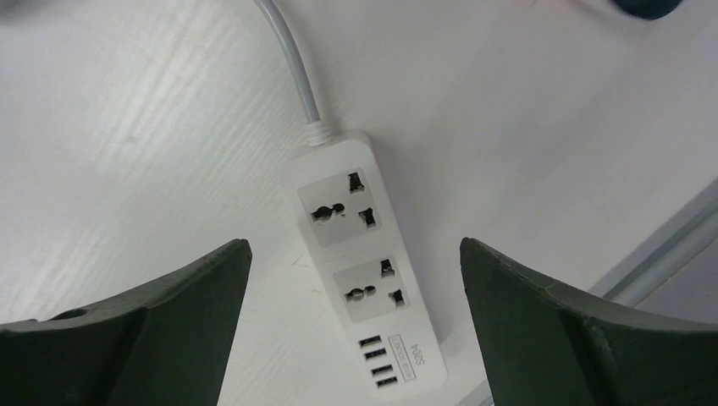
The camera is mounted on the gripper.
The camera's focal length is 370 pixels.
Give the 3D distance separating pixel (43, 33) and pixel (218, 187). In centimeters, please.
11.4 cm
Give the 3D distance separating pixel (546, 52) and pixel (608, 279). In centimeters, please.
14.7 cm
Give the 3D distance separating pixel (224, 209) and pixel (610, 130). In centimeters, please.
22.3 cm
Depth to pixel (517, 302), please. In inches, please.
3.8 in
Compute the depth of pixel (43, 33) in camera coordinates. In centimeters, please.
18.5 cm
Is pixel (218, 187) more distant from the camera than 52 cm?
nope
